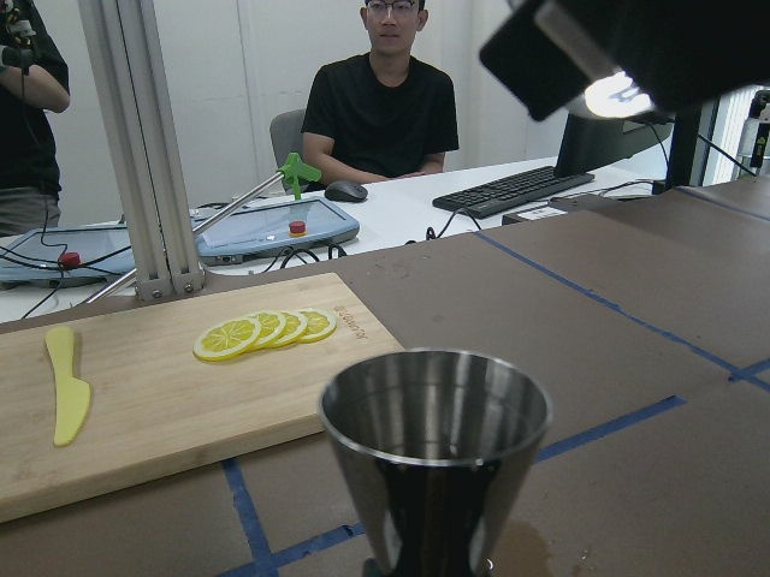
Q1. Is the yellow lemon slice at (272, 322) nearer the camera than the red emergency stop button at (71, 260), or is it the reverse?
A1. yellow lemon slice

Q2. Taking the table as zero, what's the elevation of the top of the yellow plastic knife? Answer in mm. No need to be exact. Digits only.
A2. 23

